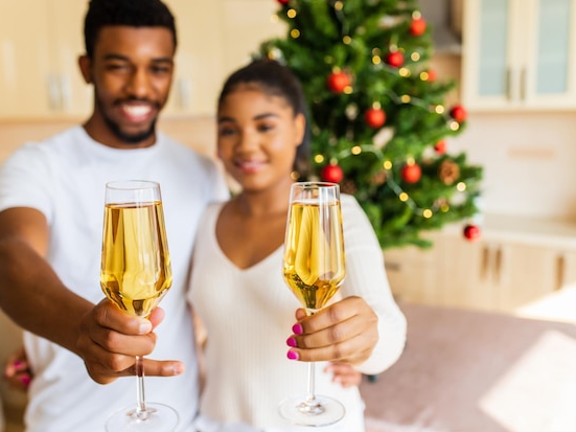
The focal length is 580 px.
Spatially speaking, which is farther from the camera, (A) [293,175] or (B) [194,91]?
(B) [194,91]

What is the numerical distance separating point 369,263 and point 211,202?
0.42 meters

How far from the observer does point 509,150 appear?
338 centimetres

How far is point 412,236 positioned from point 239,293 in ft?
2.64

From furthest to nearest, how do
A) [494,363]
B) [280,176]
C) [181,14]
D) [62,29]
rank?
[181,14]
[62,29]
[494,363]
[280,176]

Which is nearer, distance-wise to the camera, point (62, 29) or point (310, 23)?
point (310, 23)

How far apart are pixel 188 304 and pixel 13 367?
0.38 m

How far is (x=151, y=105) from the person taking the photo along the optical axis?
1.03m

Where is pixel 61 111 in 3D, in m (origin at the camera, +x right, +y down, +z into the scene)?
(-0.92, -0.42, 2.37)

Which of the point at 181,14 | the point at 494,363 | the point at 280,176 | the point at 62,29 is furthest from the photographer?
the point at 181,14

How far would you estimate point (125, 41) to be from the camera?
0.96 meters

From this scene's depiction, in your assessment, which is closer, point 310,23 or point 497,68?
point 310,23

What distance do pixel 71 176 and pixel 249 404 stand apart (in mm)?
504

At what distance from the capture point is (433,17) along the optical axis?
316 cm

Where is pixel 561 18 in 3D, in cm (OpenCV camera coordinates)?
(132, -95, 279)

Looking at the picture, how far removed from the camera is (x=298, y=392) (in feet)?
3.17

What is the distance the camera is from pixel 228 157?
3.40 feet

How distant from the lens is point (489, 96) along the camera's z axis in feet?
9.94

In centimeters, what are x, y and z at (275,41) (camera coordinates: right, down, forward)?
(-4, -49, 163)

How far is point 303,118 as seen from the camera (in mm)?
1129

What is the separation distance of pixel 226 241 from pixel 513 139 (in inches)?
108

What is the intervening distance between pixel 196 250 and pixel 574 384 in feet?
3.04

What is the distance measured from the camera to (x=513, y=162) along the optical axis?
3.38 metres
